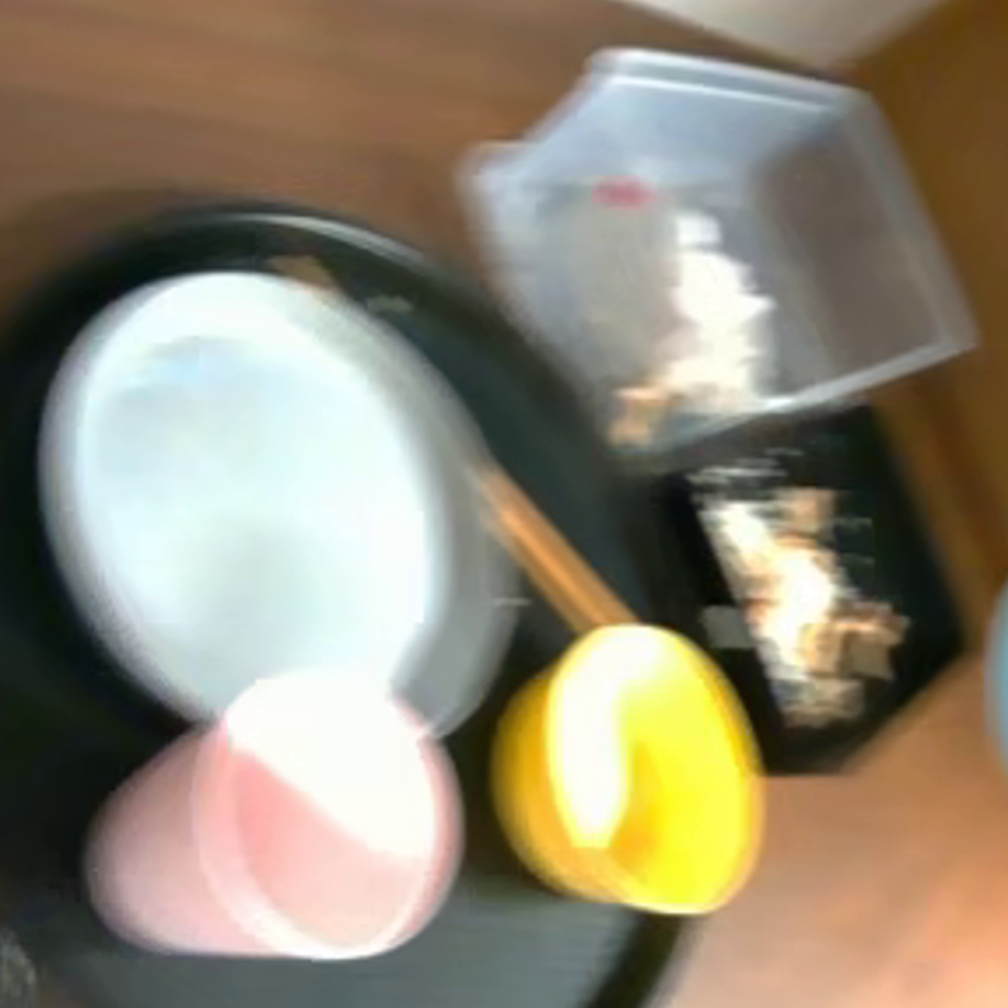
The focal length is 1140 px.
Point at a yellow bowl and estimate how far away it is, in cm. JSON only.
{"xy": [628, 761], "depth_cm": 52.5}
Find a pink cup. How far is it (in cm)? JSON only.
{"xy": [278, 838], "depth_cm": 33.1}
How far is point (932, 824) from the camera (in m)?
0.74
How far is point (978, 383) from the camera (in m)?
0.97
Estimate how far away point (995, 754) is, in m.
0.85
